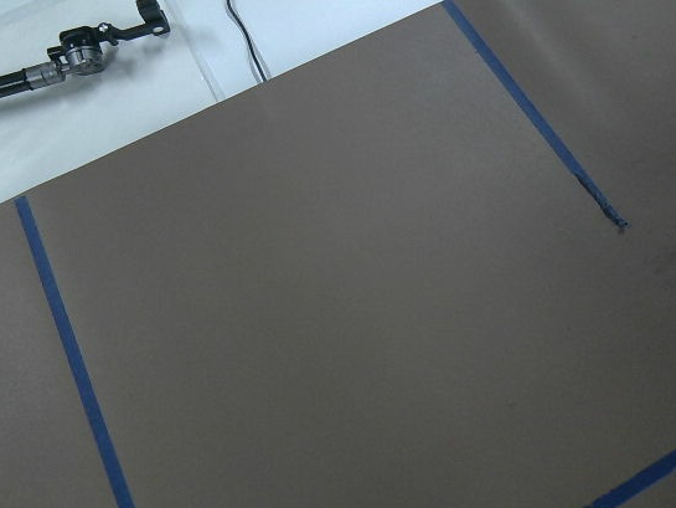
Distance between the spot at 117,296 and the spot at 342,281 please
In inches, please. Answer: 6.8 inches.
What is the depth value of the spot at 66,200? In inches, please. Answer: 18.4 inches.
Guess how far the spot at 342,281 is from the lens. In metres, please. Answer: 0.435 metres.
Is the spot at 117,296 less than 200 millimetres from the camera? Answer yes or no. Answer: No.
